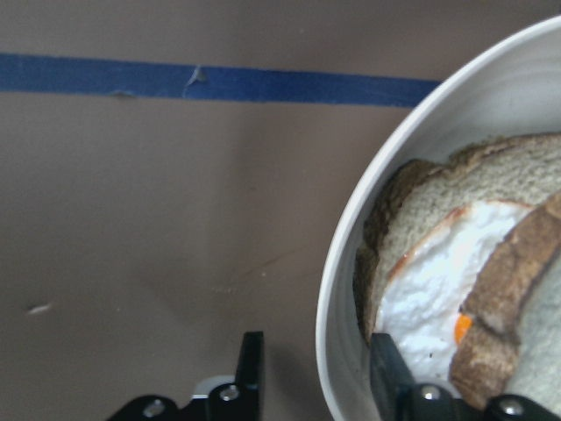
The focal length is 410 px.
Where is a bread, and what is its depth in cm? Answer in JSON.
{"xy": [517, 168], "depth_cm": 14.7}
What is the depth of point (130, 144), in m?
0.123
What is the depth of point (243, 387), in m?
0.116
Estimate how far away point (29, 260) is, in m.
0.126
